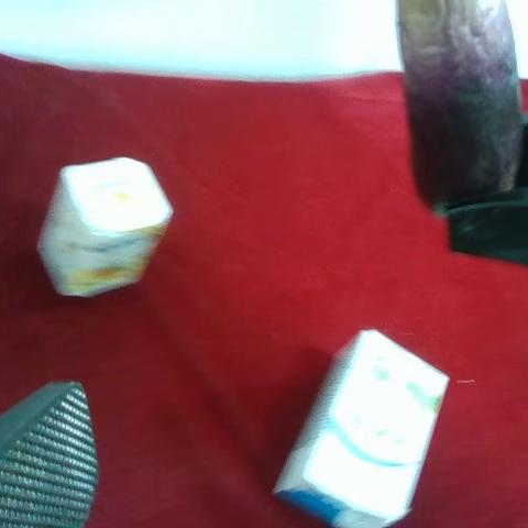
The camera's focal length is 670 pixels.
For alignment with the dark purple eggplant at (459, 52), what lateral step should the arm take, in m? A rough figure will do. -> Right 0.04 meters
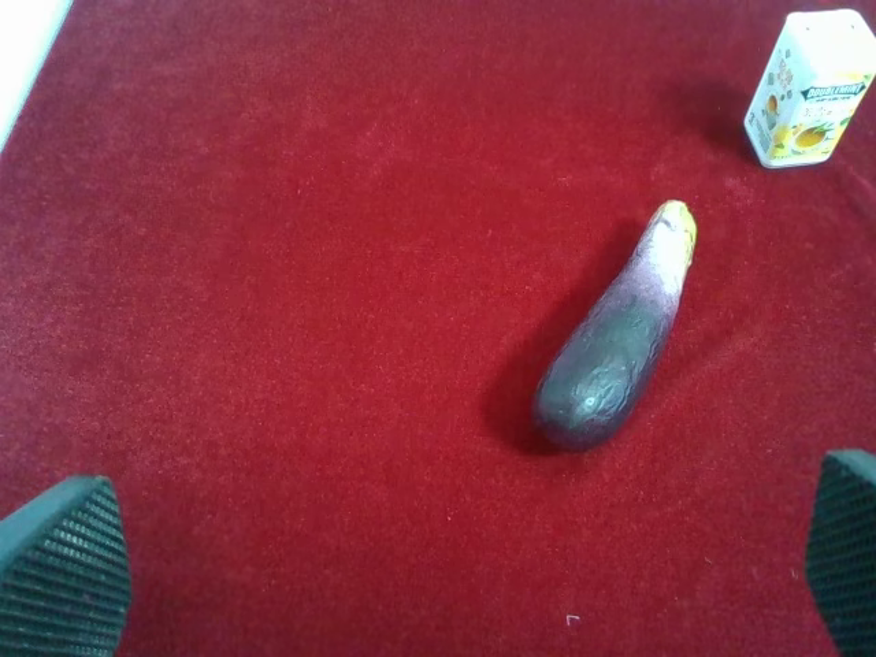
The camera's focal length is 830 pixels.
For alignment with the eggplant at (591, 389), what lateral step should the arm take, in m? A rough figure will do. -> Right 0.07 meters
